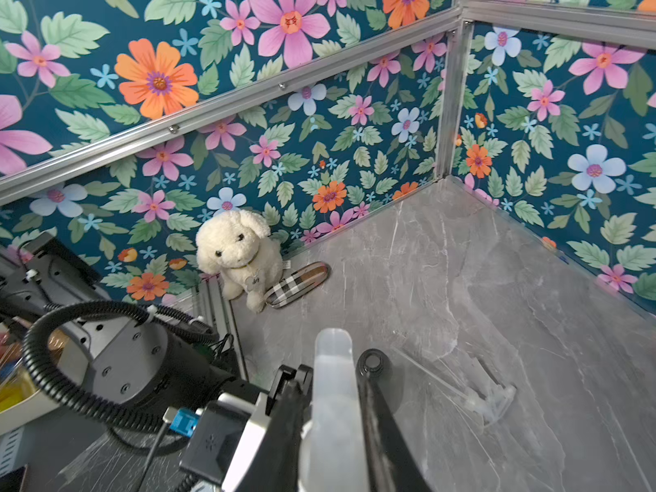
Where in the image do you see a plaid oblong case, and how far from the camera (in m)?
(295, 283), 0.651 m

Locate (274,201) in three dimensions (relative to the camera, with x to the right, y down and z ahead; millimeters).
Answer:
(-134, -105, 690)

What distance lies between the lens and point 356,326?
598 mm

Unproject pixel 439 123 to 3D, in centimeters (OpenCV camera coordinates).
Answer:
(30.9, -31.8, 76.5)

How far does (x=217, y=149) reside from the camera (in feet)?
1.824

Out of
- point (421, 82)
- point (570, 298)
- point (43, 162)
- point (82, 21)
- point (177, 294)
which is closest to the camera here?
point (82, 21)

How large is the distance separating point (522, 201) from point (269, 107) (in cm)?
61.6

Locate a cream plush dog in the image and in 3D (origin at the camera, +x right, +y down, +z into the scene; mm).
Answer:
(236, 256), at (-185, 18, 558)

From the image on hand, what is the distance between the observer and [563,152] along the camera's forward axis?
0.539m

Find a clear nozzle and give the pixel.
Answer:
[472, 393]

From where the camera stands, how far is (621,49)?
0.404 m

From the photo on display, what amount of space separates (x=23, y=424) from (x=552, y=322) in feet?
3.583

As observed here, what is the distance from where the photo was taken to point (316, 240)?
2.542ft

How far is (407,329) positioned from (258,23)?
59.6 centimetres

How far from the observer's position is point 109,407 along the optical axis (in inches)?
6.56

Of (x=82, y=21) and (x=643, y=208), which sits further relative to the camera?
(x=643, y=208)

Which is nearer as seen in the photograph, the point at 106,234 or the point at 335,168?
the point at 106,234

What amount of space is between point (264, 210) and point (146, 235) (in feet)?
0.865

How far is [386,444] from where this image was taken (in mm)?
70

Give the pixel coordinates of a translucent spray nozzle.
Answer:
(331, 383)

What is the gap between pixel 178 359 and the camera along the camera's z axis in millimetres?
207
